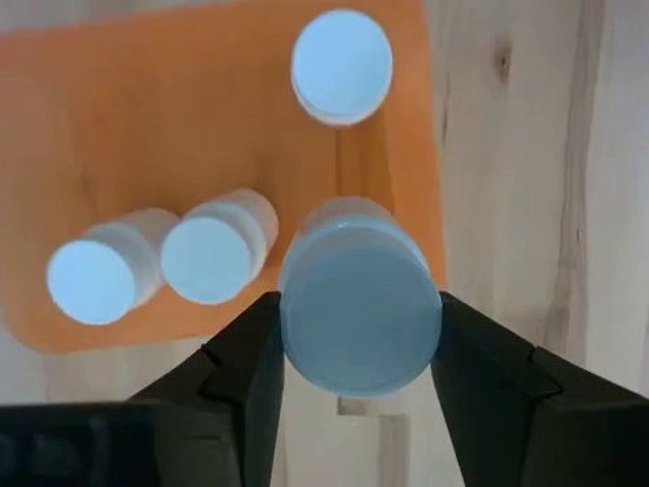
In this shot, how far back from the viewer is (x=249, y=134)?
0.231 metres

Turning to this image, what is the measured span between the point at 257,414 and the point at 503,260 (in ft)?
0.669

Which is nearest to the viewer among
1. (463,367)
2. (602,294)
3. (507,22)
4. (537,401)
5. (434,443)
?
(537,401)

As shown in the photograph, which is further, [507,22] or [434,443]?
[434,443]

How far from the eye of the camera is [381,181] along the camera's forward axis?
23.6 centimetres

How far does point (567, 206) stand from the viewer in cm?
23.9

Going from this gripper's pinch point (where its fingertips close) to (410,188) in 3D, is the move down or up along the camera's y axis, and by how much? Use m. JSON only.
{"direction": "up", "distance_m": 0.048}

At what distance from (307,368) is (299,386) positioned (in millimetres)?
169

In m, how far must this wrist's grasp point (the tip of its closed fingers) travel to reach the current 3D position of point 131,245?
0.117

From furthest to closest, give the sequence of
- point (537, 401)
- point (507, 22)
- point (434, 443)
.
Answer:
point (434, 443) > point (507, 22) > point (537, 401)

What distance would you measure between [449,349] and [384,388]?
0.022 metres

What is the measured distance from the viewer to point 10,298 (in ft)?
0.827

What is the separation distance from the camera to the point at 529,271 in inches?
9.70

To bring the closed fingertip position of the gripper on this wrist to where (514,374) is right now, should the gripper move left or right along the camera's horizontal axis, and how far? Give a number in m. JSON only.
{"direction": "right", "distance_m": 0.019}

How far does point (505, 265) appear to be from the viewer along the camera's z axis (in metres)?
0.246

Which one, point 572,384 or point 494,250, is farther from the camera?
point 494,250

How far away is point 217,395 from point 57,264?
0.474 feet

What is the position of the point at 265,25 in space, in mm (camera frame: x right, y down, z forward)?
(-30, -110, 220)

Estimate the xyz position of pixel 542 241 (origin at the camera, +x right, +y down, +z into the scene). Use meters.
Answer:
(0.120, -0.001, 0.243)

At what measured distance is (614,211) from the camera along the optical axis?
239mm

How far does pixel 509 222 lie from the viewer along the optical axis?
24.1 centimetres

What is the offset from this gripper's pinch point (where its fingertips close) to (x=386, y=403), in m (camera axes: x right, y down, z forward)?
(0.027, 0.078, 0.154)

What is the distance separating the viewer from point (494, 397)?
0.237ft

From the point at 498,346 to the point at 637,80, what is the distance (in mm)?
223

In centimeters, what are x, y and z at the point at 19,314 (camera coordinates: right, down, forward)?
(-17.8, 4.1, 25.4)

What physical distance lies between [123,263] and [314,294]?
107 millimetres

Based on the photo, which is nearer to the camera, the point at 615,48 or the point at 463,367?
the point at 463,367
